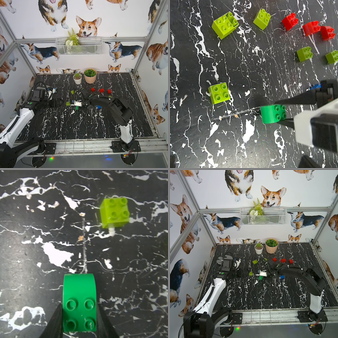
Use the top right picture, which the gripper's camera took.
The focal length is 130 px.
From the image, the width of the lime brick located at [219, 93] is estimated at 3 centimeters.
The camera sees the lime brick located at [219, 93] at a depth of 23 centimeters.
